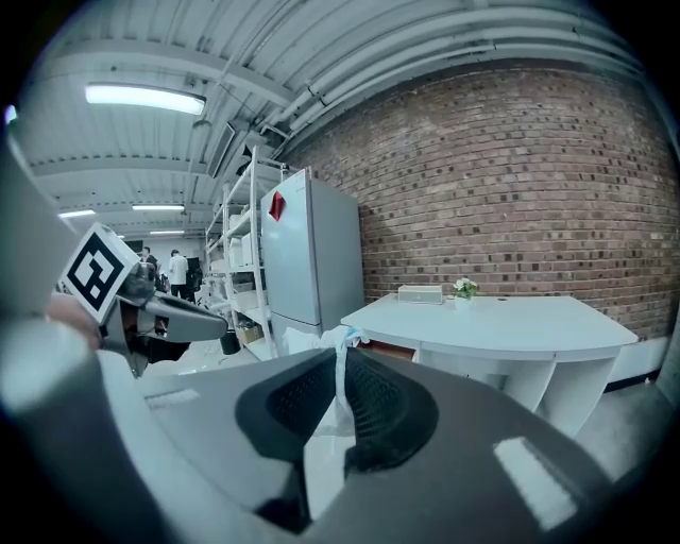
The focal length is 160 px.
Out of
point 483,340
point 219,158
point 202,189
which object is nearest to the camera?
point 483,340

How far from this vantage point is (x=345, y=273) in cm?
104.4

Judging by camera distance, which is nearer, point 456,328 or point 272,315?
point 456,328

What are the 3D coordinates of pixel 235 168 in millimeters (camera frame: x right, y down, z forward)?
(-1643, -1578, 1947)

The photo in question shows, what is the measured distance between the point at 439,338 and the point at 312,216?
77.9 cm

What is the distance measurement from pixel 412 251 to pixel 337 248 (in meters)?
0.512

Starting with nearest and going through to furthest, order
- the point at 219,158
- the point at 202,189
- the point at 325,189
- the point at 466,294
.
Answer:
the point at 466,294 < the point at 325,189 < the point at 219,158 < the point at 202,189

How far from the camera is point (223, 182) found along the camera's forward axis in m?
2.283

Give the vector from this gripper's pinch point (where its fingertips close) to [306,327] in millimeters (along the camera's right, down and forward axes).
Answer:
(-191, 260, 739)

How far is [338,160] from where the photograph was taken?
1.328m

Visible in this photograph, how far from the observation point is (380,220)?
1.153 m

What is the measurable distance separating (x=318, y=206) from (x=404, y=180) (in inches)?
25.88

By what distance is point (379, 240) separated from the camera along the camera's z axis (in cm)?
117.5

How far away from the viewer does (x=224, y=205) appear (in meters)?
1.610

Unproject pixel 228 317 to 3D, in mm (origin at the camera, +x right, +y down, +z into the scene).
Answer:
(-1496, 609, 1819)

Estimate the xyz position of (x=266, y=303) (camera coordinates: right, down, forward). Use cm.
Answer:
(-75.2, 31.9, 148.0)

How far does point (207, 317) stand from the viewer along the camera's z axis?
0.139m

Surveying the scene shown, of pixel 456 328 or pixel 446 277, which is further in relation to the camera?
pixel 446 277

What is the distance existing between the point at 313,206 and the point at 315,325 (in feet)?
2.063

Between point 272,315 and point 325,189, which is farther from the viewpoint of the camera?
point 272,315

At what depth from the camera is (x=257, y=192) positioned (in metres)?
1.231

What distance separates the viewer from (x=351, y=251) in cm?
109.7

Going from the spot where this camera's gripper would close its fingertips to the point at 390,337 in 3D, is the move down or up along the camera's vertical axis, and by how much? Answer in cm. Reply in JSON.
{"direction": "down", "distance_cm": 19.6}

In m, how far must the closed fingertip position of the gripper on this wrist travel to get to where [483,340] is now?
0.564

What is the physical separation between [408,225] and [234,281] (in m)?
2.064

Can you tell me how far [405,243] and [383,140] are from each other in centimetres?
84.9

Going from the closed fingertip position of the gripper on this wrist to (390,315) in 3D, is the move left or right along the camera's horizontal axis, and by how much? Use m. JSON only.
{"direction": "right", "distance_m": 0.233}
